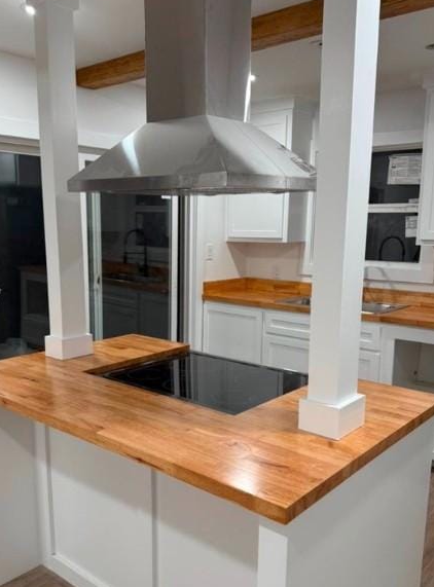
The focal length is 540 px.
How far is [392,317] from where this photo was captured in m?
3.27

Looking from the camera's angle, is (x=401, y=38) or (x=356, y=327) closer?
(x=356, y=327)

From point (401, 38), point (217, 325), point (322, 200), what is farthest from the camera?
point (217, 325)

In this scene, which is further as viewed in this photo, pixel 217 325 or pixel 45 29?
pixel 217 325

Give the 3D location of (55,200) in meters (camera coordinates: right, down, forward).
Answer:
(-0.68, -0.39, 2.28)

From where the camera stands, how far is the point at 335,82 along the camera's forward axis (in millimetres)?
1418

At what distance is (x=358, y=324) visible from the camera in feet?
5.07

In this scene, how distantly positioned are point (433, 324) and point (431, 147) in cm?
110

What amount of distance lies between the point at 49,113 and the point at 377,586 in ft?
6.89

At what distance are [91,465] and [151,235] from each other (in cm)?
231

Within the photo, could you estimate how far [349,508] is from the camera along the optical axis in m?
1.41

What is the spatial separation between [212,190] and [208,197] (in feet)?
7.09

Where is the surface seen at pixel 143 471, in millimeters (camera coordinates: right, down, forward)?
(-250, 606, 1803)

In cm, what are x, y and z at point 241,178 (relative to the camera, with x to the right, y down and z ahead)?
(7, -32, 156)

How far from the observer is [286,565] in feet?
3.90

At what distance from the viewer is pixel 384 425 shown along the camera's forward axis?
157 cm

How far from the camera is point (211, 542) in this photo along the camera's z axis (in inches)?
64.9

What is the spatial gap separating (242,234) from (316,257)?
9.26 ft

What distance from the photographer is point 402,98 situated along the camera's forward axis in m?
3.76

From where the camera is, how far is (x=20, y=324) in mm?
3310

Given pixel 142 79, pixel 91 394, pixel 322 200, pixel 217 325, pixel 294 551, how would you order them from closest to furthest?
pixel 294 551 → pixel 322 200 → pixel 91 394 → pixel 142 79 → pixel 217 325

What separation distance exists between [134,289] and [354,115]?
279 centimetres
